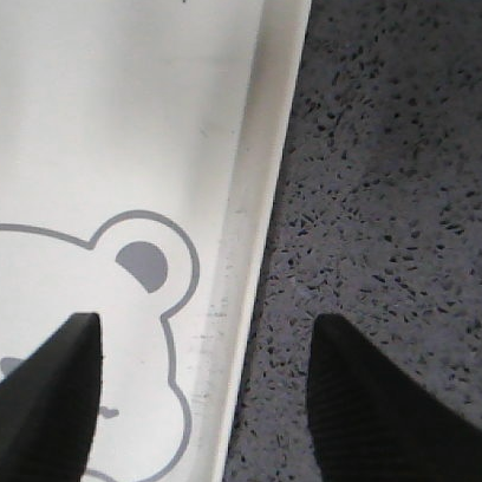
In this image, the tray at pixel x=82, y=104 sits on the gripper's left.
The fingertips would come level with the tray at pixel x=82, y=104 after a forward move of 0.083 metres.
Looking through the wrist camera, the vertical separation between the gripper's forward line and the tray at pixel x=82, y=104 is 0.036 metres up.
